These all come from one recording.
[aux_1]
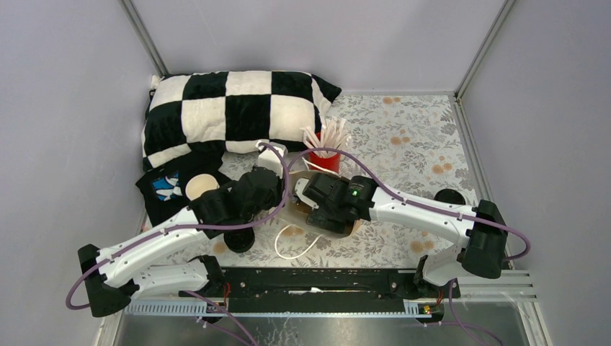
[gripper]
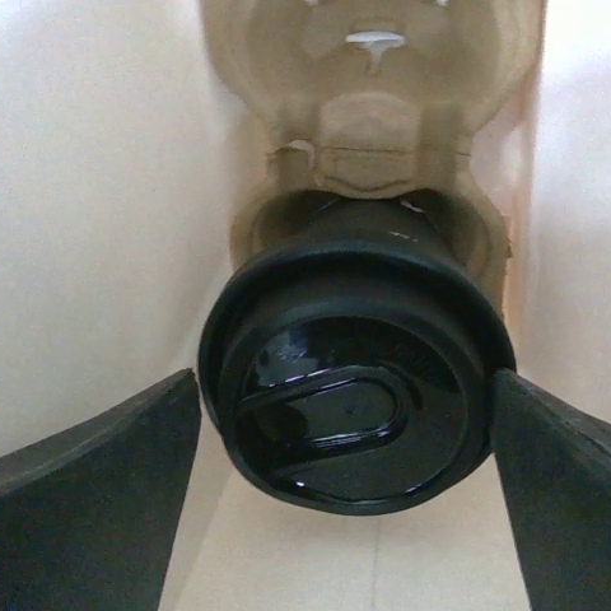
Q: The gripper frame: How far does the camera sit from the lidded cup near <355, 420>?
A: Roughly 14.5 centimeters.
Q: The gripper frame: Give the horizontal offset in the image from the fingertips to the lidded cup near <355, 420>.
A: 0.4 centimeters right.
